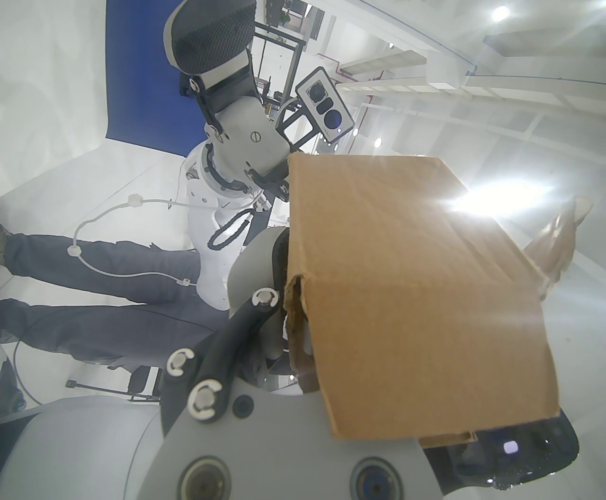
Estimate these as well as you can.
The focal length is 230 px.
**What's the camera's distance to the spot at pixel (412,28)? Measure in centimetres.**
Roughly 392.1 cm.

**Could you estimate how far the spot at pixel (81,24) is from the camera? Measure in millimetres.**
287 mm, roughly.

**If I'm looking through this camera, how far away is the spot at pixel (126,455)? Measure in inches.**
It's roughly 11.5 in from the lens.

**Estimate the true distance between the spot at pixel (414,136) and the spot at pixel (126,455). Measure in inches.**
I'd say 272.4 in.

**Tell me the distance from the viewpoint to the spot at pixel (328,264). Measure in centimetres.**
About 7.3 cm.

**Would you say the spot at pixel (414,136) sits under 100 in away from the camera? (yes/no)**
no

